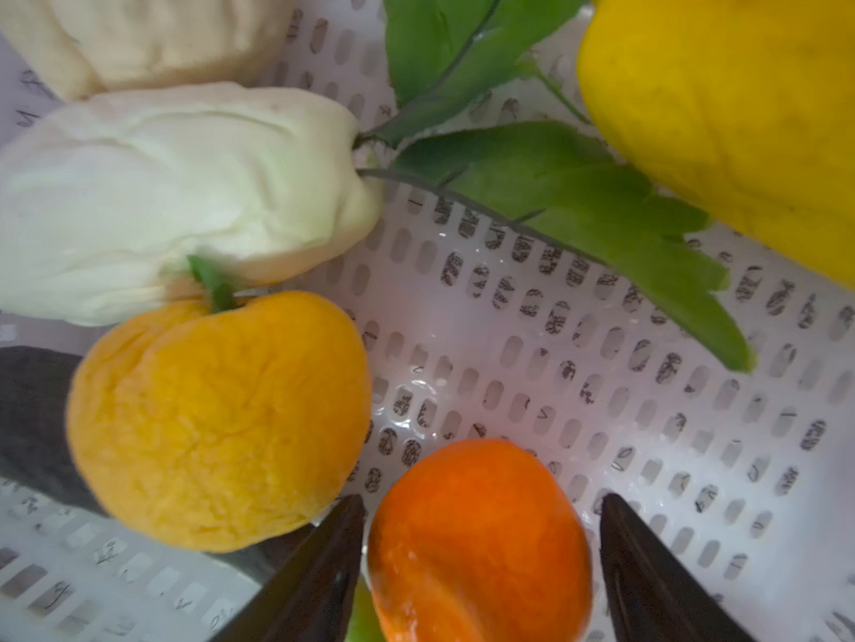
Input: To push the yellow toy fruit seen at (218, 409) toward the gripper, which side of it should your hand go on, left or right, as seen from the camera?
Options: left | right
Output: left
Input: If the image were rotated 180 degrees in its own plane, which side of the yellow toy fruit seen at (218, 409) would the orange fruit seen at (478, 560) be on, left or right?
Options: left | right
Output: left
